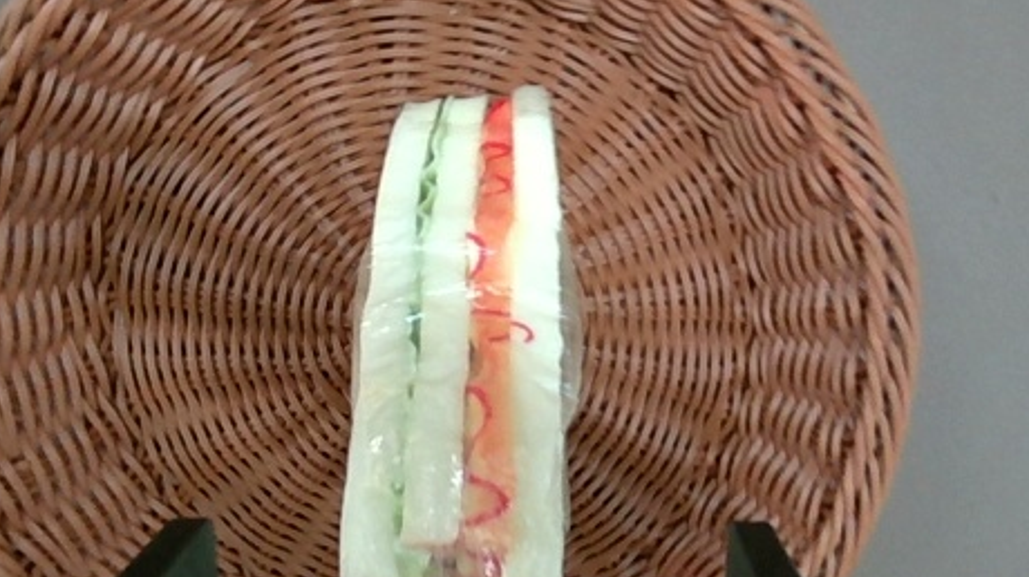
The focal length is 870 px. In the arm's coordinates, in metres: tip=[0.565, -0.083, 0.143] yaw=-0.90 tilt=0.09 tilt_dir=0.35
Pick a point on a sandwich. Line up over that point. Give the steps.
Sandwich: pixel (464, 381)
Going straight down, the gripper lands at: (482, 494)
Offset right in the picture: about -0.005 m
Offset up in the picture: about 0.022 m
Picture right, in the arm's axes = (cos(yaw), sin(yaw)) = (cos(-0.90), sin(-0.90)) = (0.622, -0.783)
Picture up, in the arm's axes = (-sin(yaw), cos(yaw)) = (0.783, 0.622)
Move = offset right * picture right + offset up * picture up = -0.005 * (0.622, -0.783) + 0.022 * (0.783, 0.622) = (0.014, 0.018) m
New position = tip + move = (0.565, -0.083) + (0.014, 0.018) = (0.579, -0.065) m
Length of the move = sqrt(0.014^2 + 0.018^2) = 0.023 m
Lined up before moving (within 0.02 m)? 0.023 >= 0.02, so no
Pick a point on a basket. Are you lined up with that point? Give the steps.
Basket: pixel (115, 157)
Going straight down, the gripper lands at: (482, 494)
Offset right in the picture: about -0.122 m
Offset up in the picture: about 0.078 m
Picture right, in the arm's axes = (cos(yaw), sin(yaw)) = (cos(-0.90), sin(-0.90)) = (0.622, -0.783)
Picture up, in the arm's axes = (-sin(yaw), cos(yaw)) = (0.783, 0.622)
Move = offset right * picture right + offset up * picture up = -0.122 * (0.622, -0.783) + 0.078 * (0.783, 0.622) = (-0.015, 0.144) m
New position = tip + move = (0.565, -0.083) + (-0.015, 0.144) = (0.550, 0.061) m
Length of the move = sqrt((-0.015)^2 + 0.144^2) = 0.145 m
Lined up (within 0.02 m)? 0.145 >= 0.02, so no
